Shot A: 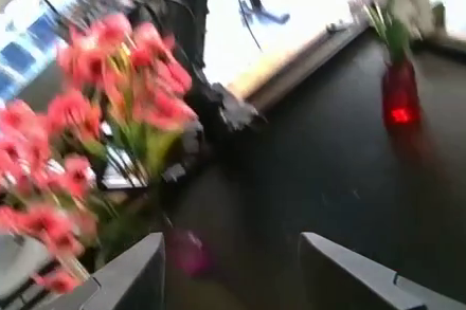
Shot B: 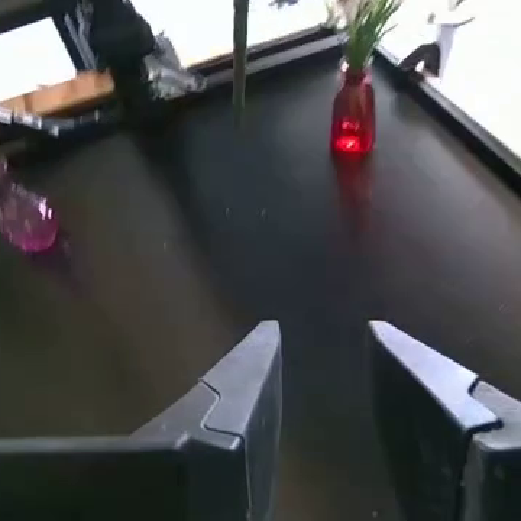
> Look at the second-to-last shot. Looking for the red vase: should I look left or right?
right
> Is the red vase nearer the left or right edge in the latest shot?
right
